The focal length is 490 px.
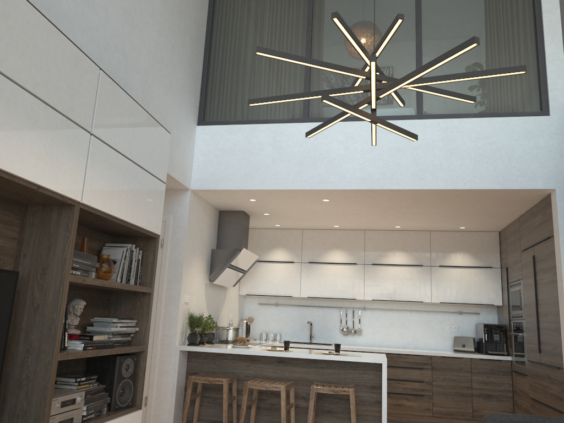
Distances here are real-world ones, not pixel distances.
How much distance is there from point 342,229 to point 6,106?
5.12 m

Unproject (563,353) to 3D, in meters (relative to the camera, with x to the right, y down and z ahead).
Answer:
(2.40, 1.21, 4.15)

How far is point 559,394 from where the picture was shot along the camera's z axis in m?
4.25

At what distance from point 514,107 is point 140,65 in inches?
135

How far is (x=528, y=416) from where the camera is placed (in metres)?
2.89

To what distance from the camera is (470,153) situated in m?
4.57

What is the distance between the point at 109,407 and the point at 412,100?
148 inches

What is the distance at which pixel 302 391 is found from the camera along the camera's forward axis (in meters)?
4.59

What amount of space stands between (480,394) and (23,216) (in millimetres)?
5290

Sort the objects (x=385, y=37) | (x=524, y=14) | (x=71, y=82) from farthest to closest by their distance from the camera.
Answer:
(x=524, y=14) → (x=71, y=82) → (x=385, y=37)

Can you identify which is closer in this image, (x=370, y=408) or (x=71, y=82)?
(x=71, y=82)

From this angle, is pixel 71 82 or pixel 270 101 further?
pixel 71 82

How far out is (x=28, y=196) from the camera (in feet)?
7.94

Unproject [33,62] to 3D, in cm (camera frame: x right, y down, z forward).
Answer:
(-113, -68, 222)

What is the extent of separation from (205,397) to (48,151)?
10.6 feet

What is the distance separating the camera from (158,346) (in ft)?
15.4

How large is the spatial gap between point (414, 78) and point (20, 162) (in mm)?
1710

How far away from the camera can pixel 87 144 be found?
2.64m

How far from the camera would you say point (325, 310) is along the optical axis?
6853 mm

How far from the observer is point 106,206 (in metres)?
2.82

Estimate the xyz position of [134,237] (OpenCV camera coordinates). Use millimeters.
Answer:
(-1074, 191, 3560)

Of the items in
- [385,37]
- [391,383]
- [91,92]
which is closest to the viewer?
[385,37]

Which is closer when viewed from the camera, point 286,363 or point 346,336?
point 286,363
